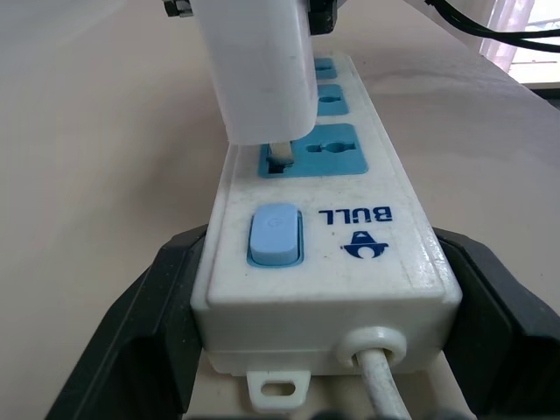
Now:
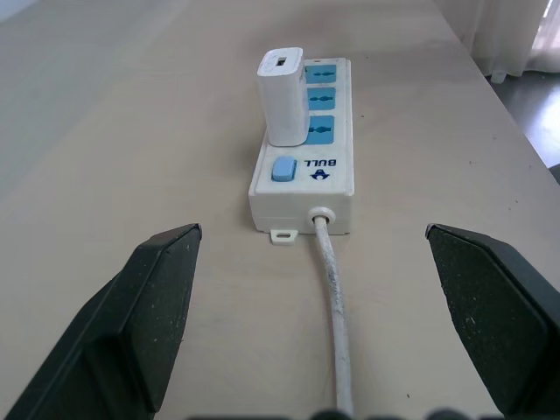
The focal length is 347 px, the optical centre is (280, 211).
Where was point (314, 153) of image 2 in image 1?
[337, 194]
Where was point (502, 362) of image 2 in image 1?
on the gripper
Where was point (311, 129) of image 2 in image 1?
[316, 148]
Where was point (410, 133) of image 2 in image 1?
[456, 153]
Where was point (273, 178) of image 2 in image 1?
[252, 260]
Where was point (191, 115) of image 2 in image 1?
[99, 132]
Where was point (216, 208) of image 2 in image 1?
hidden
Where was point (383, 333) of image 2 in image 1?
out of view
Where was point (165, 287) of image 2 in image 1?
on the gripper
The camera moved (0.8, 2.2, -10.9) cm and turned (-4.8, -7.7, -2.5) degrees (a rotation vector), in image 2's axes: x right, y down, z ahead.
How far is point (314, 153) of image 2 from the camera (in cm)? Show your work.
Same point in image 1: (337, 194)
Lens distortion: small
Corrected for the turn = (337, 194) rotated by (4.8, 7.7, 2.5) degrees = (388, 167)
Disparity in x = 388 - 314 = 74 px
Pixels from centre = 388 - 280 = 108 px
Depth = (focal length * move right - pixels from centre * move ahead) / disparity = (347 * 0.8 - 108 * (-10.9)) / 74 = (277.6 - (-1177.2)) / 74 = 1454.8 / 74 = 19.7 cm
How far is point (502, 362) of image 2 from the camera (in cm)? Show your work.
Same point in image 1: it moves with the camera, so can't triangulate
Depth by eye: about 6.8 cm
